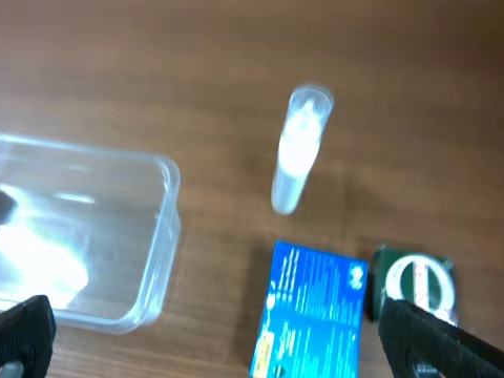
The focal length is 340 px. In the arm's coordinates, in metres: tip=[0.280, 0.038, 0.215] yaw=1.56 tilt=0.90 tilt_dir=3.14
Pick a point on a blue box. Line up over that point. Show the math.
Blue box: pixel (307, 347)
Spot straight below the gripper: (227, 346)
Offset right in the image ~ 0.061 m
Offset up in the image ~ -0.001 m
Image right, in the arm's axes = (cos(yaw), sin(yaw)) = (cos(1.56), sin(1.56)) = (0.011, 1.000)
Image up, in the arm's axes = (-sin(yaw), cos(yaw)) = (-1.000, 0.011)
Move = offset right * image right + offset up * image up = 0.061 * (0.011, 1.000) + (-0.001) * (-1.000, 0.011) = (0.002, 0.061) m
Goal = tip + move = (0.280, 0.038) + (0.002, 0.061) = (0.282, 0.099) m
Length of the move = sqrt(0.002**2 + 0.061**2) = 0.061 m
Lined up already (within 0.02 m)? 0.061 >= 0.02, so no
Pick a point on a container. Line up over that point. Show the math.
Container: pixel (76, 232)
Spot straight below the gripper: (227, 346)
Offset right in the image ~ -0.155 m
Offset up in the image ~ 0.104 m
Image right, in the arm's axes = (cos(yaw), sin(yaw)) = (cos(1.56), sin(1.56)) = (0.011, 1.000)
Image up, in the arm's axes = (-sin(yaw), cos(yaw)) = (-1.000, 0.011)
Move = offset right * image right + offset up * image up = -0.155 * (0.011, 1.000) + 0.104 * (-1.000, 0.011) = (-0.106, -0.154) m
Goal = tip + move = (0.280, 0.038) + (-0.106, -0.154) = (0.174, -0.116) m
Length of the move = sqrt((-0.106)**2 + (-0.154)**2) = 0.187 m
Lined up already (within 0.02 m)? 0.187 >= 0.02, so no
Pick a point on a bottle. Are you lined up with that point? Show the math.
Bottle: pixel (311, 100)
Spot straight below the gripper: (227, 346)
Offset right in the image ~ 0.058 m
Offset up in the image ~ 0.154 m
Image right, in the arm's axes = (cos(yaw), sin(yaw)) = (cos(1.56), sin(1.56)) = (0.011, 1.000)
Image up, in the arm's axes = (-sin(yaw), cos(yaw)) = (-1.000, 0.011)
Move = offset right * image right + offset up * image up = 0.058 * (0.011, 1.000) + 0.154 * (-1.000, 0.011) = (-0.153, 0.060) m
Goal = tip + move = (0.280, 0.038) + (-0.153, 0.060) = (0.127, 0.098) m
Length of the move = sqrt((-0.153)**2 + 0.060**2) = 0.164 m
Lined up (within 0.02 m)? 0.164 >= 0.02, so no
